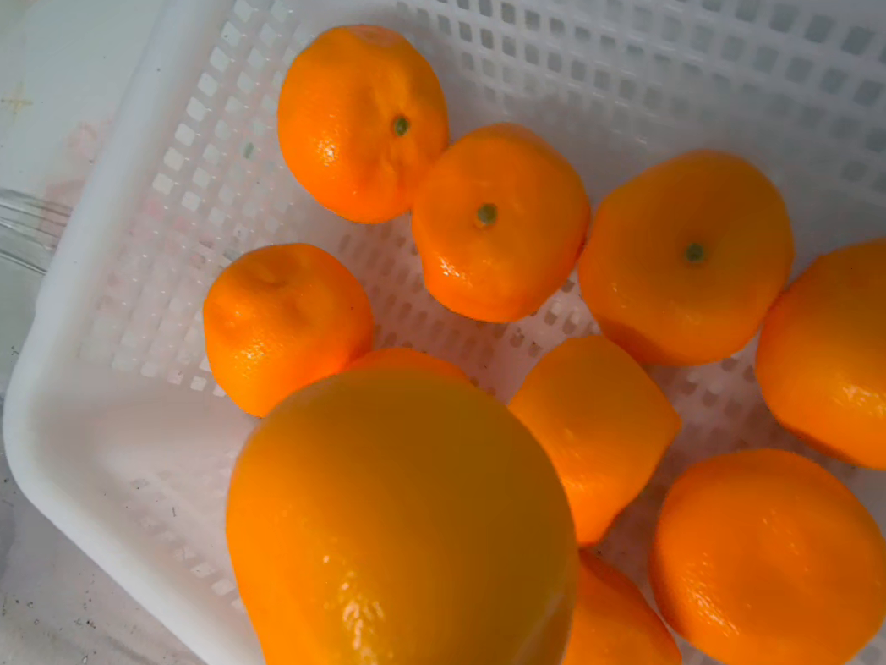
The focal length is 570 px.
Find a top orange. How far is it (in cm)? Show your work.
Location: (363, 125)
Edges: (287, 75), (432, 162)
Size in the image = √((432 - 287)² + (162 - 75)²) = 169 px
Real size ≈ 6.9 cm
Depth = focal length · real size / size in the image = 570 · 6.9 / 169 = 23.3 cm
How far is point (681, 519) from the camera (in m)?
0.20
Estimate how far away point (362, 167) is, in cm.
24.0
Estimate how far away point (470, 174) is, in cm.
23.2
